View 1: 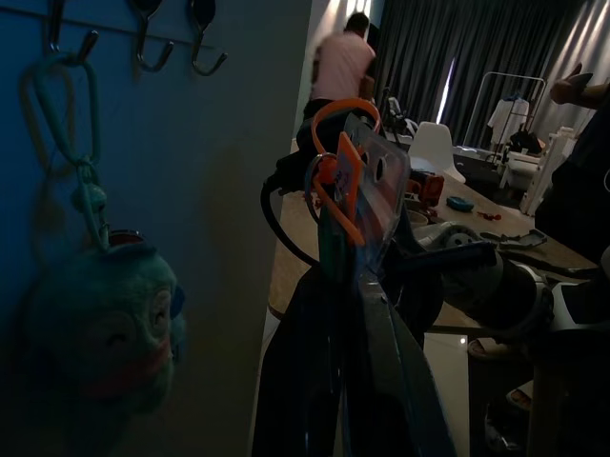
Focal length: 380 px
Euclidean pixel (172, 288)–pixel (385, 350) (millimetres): 148
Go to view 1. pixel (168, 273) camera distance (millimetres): 188
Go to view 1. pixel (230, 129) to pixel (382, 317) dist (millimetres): 234
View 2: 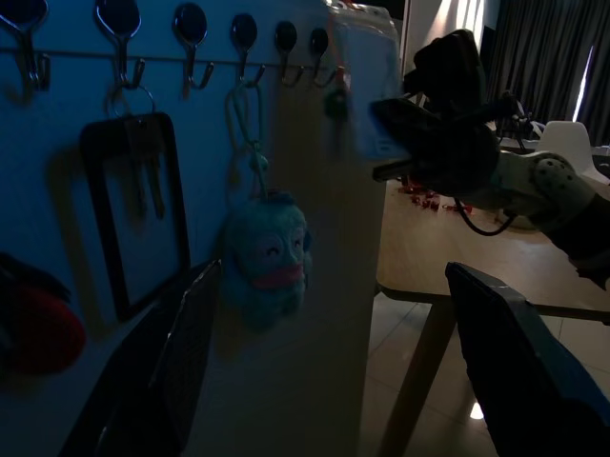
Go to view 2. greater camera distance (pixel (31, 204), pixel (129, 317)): pixel (129, 317)
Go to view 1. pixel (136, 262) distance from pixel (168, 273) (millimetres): 19
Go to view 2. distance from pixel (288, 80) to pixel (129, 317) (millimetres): 203
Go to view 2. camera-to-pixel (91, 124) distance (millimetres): 177
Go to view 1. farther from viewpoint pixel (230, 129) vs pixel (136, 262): pixel (230, 129)
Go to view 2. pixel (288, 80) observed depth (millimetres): 293
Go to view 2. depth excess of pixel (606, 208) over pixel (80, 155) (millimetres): 170
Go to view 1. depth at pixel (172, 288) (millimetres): 192
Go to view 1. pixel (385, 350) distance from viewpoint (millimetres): 70
